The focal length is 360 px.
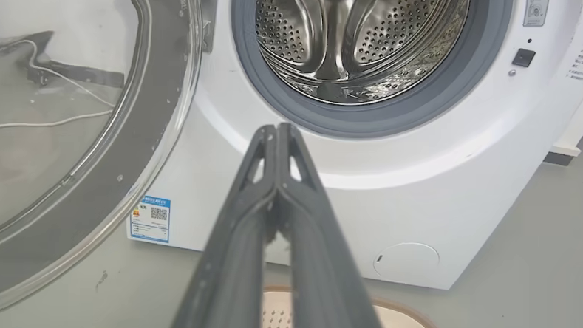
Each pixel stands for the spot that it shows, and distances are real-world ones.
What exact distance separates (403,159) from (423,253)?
204 millimetres

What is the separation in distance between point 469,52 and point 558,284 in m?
0.66

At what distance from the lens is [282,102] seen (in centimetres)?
50.4

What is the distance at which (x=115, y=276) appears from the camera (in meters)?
0.64

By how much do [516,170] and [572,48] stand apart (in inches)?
7.45

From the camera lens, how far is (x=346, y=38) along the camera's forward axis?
0.82 metres

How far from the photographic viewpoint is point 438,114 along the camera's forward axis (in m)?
0.51

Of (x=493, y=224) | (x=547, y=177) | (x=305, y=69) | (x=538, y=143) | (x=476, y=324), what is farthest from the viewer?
(x=547, y=177)

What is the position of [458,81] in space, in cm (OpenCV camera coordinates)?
(22.4, -11.0, 47.9)

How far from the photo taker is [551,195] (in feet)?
3.59

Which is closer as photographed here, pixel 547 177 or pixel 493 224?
pixel 493 224

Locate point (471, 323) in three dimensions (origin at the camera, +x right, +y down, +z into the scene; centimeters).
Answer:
(33.4, 29.6, 71.6)

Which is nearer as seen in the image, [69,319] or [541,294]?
[69,319]

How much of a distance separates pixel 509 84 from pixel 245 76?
35.4 cm

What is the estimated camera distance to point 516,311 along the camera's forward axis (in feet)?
2.48

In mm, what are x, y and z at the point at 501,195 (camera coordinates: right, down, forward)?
(322, 48, 570)

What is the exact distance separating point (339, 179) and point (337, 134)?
0.08 metres

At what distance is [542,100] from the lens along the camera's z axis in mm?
467

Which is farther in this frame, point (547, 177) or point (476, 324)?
point (547, 177)

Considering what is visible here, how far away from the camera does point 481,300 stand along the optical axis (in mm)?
760

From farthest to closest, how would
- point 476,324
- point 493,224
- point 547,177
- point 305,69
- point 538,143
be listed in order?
point 547,177
point 305,69
point 476,324
point 493,224
point 538,143

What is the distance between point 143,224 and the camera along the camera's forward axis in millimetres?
637

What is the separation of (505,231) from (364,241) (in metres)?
0.50
